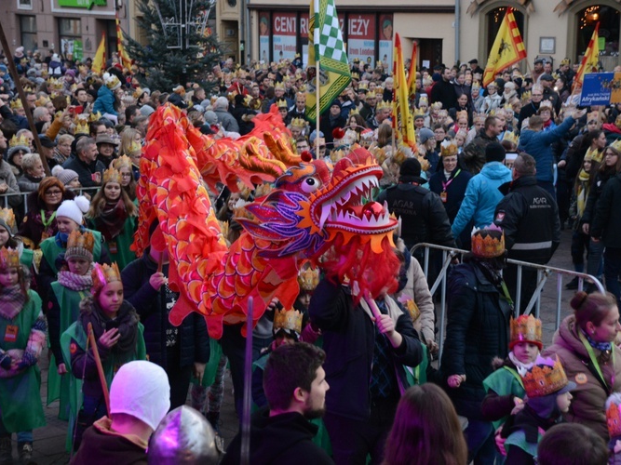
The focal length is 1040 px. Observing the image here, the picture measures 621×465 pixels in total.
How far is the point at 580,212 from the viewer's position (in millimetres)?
11301

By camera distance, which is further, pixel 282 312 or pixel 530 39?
pixel 530 39

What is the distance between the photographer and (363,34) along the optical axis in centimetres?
3506

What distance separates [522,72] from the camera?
96.2 feet

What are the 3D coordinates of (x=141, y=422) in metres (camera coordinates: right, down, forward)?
(-0.62, 0.70, 3.84)

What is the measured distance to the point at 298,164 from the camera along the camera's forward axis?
6191 millimetres

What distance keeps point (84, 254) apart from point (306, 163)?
190 cm

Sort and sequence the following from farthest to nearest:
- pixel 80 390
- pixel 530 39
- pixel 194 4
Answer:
pixel 530 39 > pixel 194 4 > pixel 80 390

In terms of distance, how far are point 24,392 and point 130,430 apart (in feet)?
10.4

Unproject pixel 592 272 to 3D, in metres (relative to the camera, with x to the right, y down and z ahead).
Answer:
(2.88, 0.40, 10.62)

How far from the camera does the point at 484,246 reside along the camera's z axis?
20.6 ft

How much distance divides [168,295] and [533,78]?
17596 millimetres

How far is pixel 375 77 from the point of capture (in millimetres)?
25158

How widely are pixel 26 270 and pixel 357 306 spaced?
268 centimetres

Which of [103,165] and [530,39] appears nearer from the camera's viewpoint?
[103,165]

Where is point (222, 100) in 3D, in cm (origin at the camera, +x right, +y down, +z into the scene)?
(-135, -203, 1601)

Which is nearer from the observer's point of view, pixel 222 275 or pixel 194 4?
pixel 222 275

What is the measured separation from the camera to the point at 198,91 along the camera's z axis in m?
19.1

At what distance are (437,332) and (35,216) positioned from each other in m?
3.46

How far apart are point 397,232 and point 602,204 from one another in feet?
12.1

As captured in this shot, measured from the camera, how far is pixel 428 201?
342 inches

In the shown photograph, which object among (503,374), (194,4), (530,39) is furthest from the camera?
(530,39)

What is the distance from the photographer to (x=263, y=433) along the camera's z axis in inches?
150
